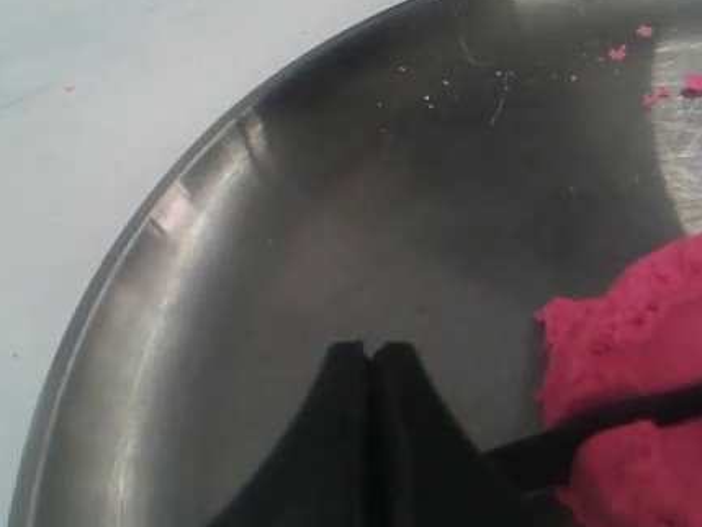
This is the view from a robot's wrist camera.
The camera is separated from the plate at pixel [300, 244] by 0.176 m.
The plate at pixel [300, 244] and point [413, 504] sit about 0.103 m from each other.
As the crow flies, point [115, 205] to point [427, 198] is 0.075 m.
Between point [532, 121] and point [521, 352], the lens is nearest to point [521, 352].
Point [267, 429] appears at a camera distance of 0.152 m.
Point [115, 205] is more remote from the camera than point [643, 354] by 0.055 m.
